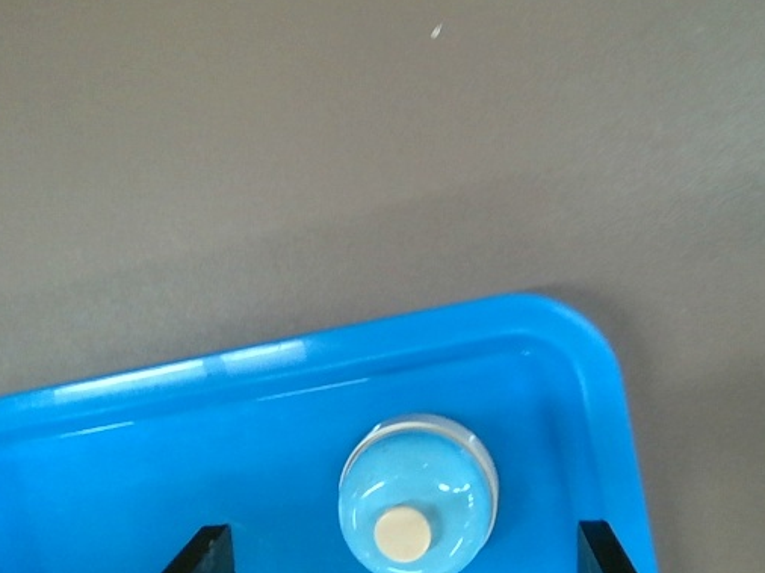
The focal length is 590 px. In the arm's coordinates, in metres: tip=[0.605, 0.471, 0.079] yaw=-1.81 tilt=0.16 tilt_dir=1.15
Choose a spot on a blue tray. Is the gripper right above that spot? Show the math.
Blue tray: pixel (88, 480)
Spot straight below the gripper: (432, 475)
Error right in the picture ≈ -0.164 m
Error up in the picture ≈ -0.020 m
Picture right, in the arm's axes = (cos(yaw), sin(yaw)) = (cos(-1.81), sin(-1.81)) = (-0.237, -0.972)
Picture up, in the arm's axes = (-sin(yaw), cos(yaw)) = (0.972, -0.237)
Move = error right · picture right + error up · picture up = -0.164 · (-0.237, -0.972) + (-0.020) · (0.972, -0.237) = (0.019, 0.164) m
Goal = tip + move = (0.605, 0.471) + (0.019, 0.164) = (0.624, 0.635) m
Length of the move = √(0.019² + 0.164²) = 0.165 m
Lined up (within 0.02 m)? 0.165 ≥ 0.02, so no
